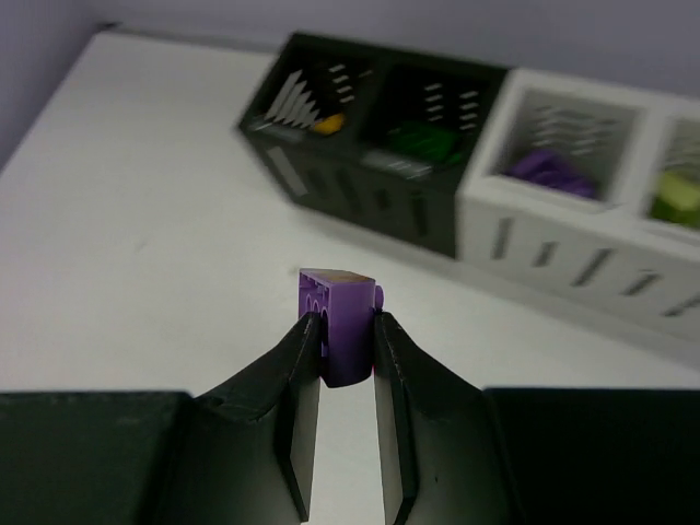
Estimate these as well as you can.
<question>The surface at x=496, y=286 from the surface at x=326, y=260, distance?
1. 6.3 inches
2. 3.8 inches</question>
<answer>1</answer>
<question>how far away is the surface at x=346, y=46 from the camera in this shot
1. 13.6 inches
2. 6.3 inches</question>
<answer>1</answer>
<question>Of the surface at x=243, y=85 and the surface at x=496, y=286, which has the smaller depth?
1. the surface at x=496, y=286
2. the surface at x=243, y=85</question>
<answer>1</answer>
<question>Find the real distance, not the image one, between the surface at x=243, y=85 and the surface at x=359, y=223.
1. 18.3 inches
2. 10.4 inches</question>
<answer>2</answer>
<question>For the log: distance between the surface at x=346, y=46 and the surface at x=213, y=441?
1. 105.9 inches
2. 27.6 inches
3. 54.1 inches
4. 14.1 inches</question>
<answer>4</answer>
